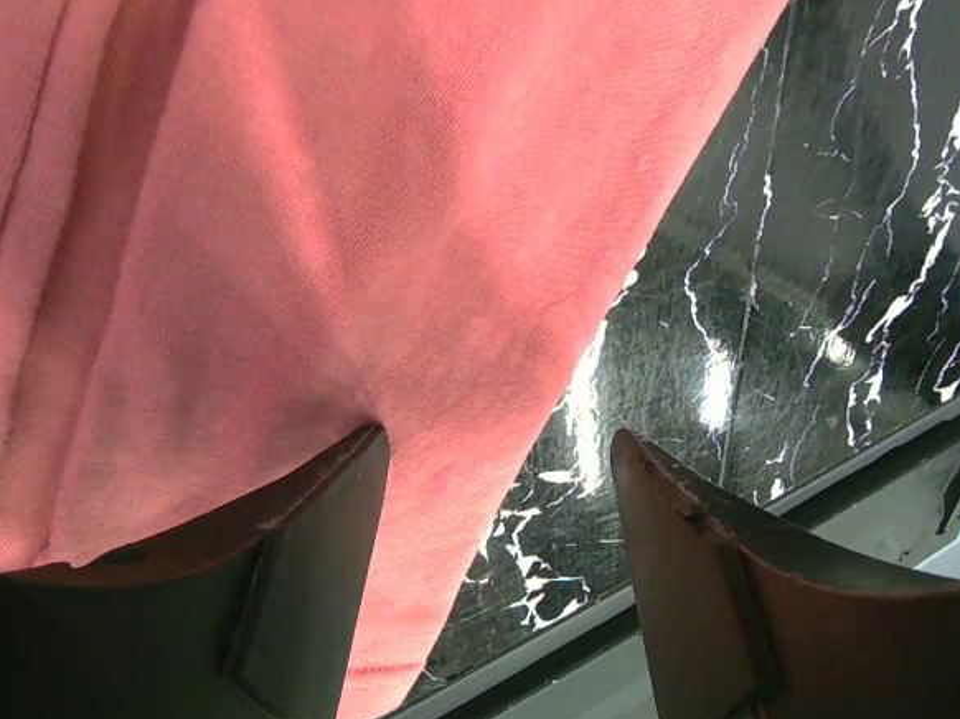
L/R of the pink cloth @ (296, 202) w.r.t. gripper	left
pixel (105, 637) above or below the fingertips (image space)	below
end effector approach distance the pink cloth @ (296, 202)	1.4 centimetres
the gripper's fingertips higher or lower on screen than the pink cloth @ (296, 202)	lower
